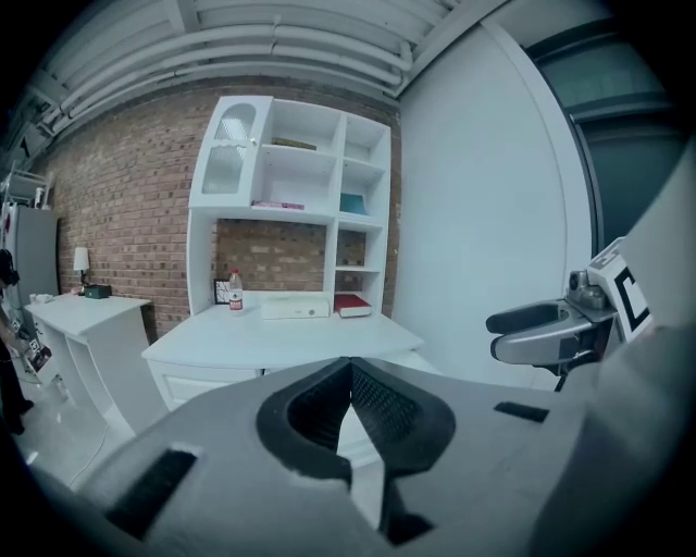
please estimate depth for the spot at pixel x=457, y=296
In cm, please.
80.2 cm.
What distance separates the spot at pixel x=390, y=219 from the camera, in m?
1.231 m.
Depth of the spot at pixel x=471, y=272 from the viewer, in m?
0.724 m.
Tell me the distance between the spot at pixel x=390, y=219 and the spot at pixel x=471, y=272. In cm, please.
72.9 cm.
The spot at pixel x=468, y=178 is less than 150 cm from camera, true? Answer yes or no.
Yes.
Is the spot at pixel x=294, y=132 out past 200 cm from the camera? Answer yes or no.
No.
